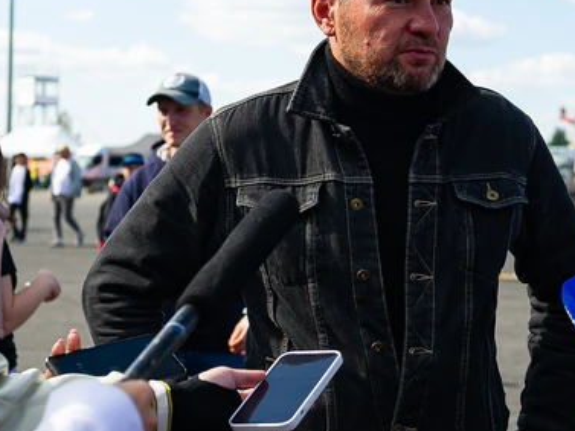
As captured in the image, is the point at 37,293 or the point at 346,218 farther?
the point at 37,293

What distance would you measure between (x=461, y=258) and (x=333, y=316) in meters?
0.35

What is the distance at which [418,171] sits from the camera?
2.64 m

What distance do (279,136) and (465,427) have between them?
0.86 metres

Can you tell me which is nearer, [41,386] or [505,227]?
[41,386]

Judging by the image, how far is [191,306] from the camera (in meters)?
1.55

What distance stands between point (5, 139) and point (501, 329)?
44.8m

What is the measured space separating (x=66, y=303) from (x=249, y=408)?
10.9 m

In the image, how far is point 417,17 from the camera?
2688mm

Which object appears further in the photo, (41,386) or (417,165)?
(417,165)

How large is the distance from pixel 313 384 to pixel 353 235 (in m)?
0.98

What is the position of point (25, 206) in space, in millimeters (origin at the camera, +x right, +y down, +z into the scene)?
(-5471, -198, 21686)

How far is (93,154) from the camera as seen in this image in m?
48.3

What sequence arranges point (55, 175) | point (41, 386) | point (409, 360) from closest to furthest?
point (41, 386) < point (409, 360) < point (55, 175)

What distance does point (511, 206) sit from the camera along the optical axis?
274cm

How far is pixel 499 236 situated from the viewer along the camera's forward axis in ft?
8.84

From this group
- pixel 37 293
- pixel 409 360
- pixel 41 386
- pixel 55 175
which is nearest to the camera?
pixel 41 386

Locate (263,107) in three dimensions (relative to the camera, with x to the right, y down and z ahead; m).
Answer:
(-0.07, -0.29, 2.78)

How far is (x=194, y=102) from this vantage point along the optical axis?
18.8 feet

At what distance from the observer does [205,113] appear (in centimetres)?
586

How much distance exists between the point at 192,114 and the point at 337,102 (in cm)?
309

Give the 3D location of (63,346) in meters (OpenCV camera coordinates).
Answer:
(-0.47, 0.27, 2.21)

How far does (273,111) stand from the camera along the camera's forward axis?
9.07 feet
